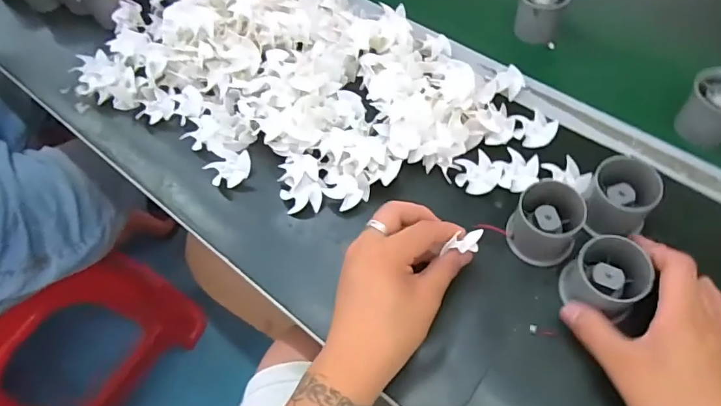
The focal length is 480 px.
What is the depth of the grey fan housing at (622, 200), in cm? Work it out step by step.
Edge pixels: (582, 195), (663, 195)
Actual size ≈ 6.7 cm
Apparent size = 663 - 582 = 81 px
Distance from the camera = focal length × actual size / apparent size = 480 × 6.7 / 81 = 39.7 cm
